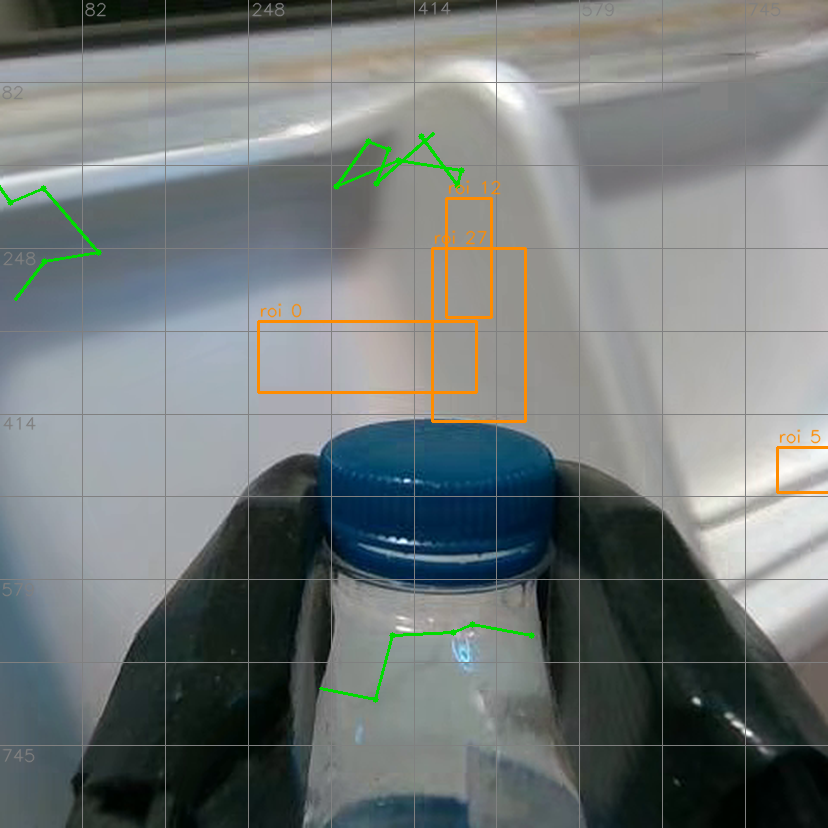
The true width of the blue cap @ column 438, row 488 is 3 cm.
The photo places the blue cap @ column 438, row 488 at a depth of 8 cm.
